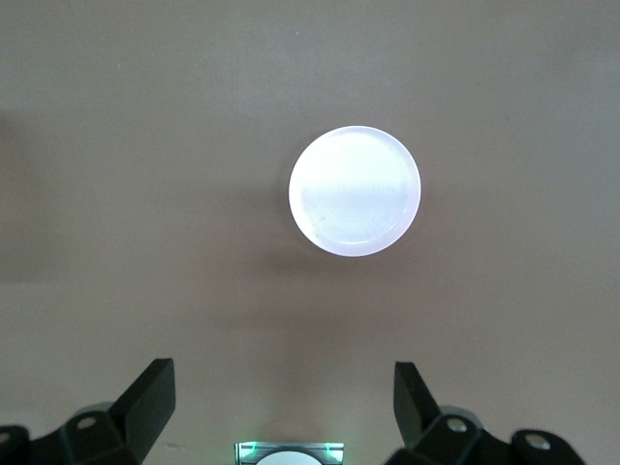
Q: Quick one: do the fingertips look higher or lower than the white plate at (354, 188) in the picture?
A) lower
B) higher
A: A
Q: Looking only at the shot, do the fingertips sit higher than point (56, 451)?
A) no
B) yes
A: B
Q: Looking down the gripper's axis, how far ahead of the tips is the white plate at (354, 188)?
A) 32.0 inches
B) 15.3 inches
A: B
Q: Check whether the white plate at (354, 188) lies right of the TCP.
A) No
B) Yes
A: B
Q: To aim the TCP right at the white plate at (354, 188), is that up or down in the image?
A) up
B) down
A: A
